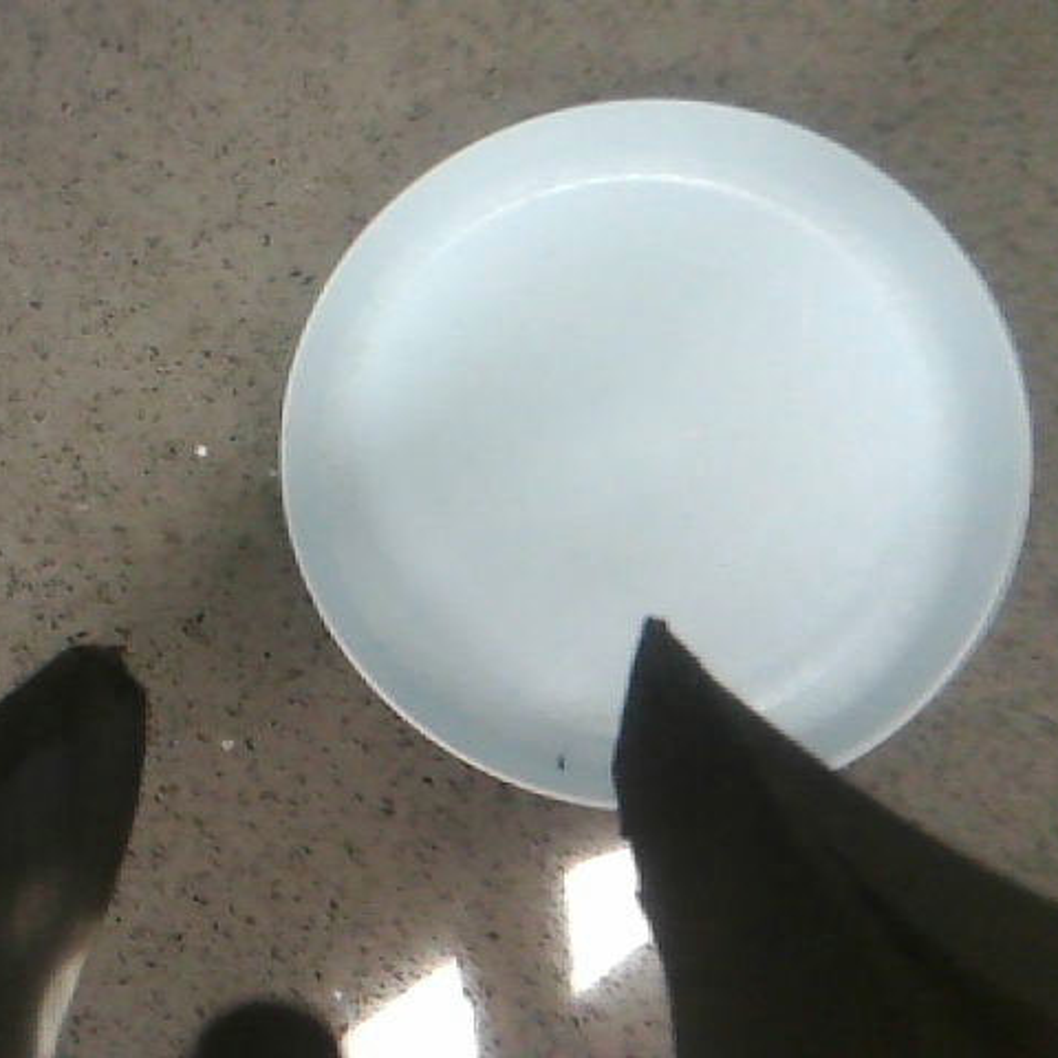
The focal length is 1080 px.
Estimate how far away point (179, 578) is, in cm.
29.6
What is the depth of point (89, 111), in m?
0.326
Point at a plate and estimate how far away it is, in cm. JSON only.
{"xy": [655, 358], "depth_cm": 29.0}
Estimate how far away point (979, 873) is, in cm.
7.4
